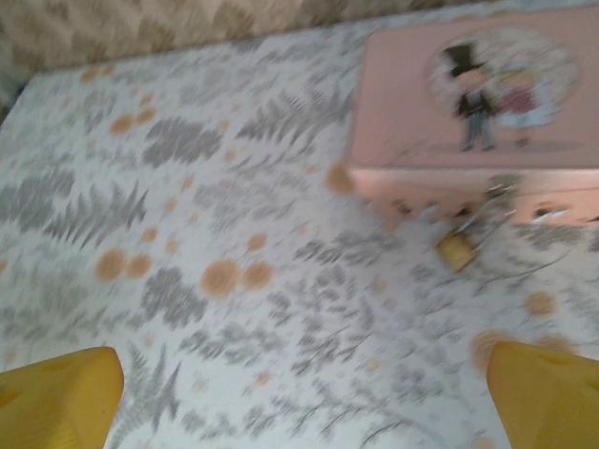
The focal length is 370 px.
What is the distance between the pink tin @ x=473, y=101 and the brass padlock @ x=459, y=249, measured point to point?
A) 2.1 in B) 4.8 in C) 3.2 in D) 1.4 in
B
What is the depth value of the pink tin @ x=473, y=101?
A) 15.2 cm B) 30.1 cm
B
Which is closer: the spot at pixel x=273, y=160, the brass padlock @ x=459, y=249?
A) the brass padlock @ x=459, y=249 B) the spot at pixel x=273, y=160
A
